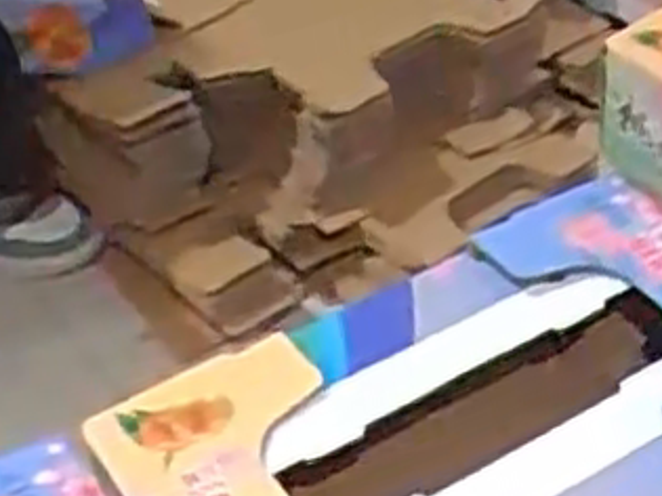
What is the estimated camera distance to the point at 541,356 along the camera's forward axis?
777 millimetres

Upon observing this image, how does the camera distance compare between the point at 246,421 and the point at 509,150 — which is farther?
the point at 509,150

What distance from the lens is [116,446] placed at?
0.73m

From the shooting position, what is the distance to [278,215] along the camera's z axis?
52.34 inches

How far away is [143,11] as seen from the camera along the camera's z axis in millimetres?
1443

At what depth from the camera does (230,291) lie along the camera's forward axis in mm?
1329

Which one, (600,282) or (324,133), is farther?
(324,133)

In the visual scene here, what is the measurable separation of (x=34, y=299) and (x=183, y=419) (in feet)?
2.00

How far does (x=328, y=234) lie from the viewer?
4.421 feet

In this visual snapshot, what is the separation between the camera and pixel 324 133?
1.29m

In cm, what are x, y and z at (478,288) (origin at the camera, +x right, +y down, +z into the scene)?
(9.1, 2.5, 80.7)

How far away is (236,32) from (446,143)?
0.995 ft

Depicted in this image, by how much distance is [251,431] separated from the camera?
0.73 m

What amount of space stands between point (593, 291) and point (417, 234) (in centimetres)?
57.6

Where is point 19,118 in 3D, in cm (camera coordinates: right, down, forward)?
(-29.4, -12.4, 127.0)

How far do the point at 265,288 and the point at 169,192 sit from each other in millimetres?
141

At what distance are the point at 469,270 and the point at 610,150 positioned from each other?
14.9 centimetres

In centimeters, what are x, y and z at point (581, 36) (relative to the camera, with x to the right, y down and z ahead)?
(27.5, -23.3, 141.4)

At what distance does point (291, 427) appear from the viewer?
0.73 m

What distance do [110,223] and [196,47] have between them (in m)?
0.25
